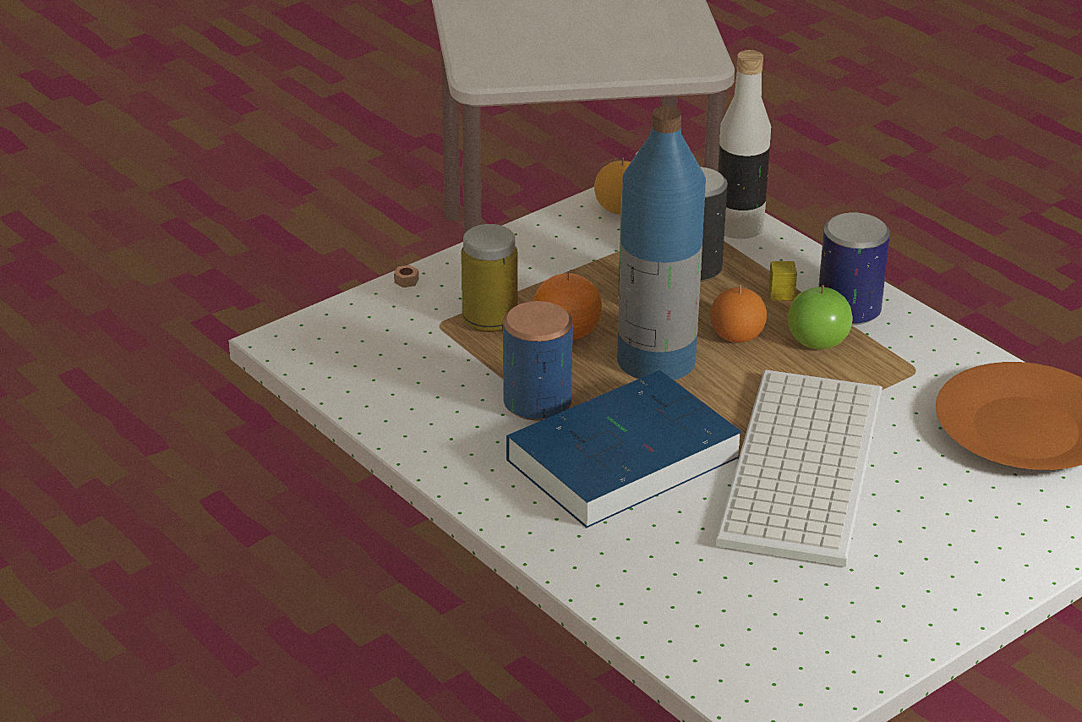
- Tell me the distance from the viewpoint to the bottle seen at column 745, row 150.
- 2.68 m
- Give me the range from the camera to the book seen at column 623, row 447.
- 2.35 m
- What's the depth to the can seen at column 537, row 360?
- 2.39 m
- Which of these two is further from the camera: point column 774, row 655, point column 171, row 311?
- Point column 171, row 311
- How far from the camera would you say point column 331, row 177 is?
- 4.12 m
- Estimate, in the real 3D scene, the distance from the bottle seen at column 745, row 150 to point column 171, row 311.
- 1.38 m
